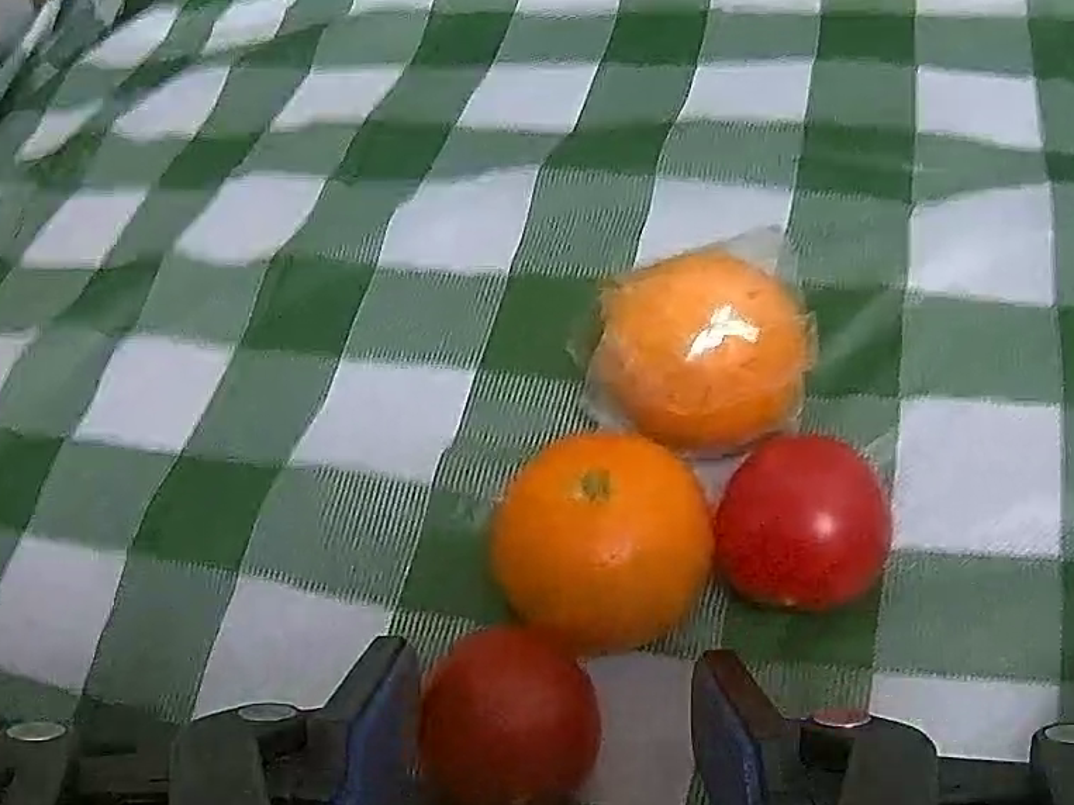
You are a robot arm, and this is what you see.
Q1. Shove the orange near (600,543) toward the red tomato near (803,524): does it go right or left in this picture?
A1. right

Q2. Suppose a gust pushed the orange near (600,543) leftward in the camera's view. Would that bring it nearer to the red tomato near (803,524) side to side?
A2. no

